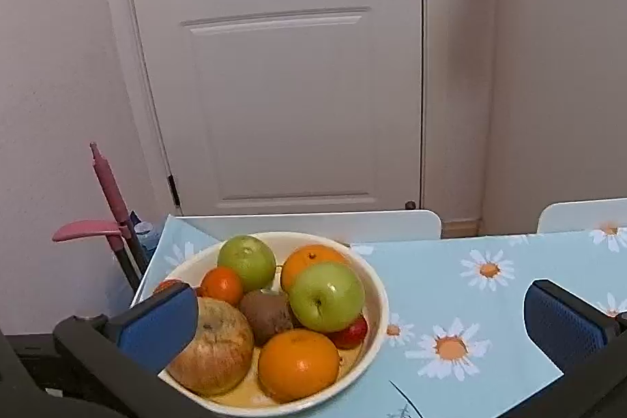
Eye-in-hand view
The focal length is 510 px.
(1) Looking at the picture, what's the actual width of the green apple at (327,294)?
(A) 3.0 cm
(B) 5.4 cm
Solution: (B)
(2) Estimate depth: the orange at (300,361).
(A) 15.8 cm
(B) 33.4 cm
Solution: (B)
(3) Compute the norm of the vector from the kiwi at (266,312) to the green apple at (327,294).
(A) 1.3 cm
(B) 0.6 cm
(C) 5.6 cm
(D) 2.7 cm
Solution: (C)
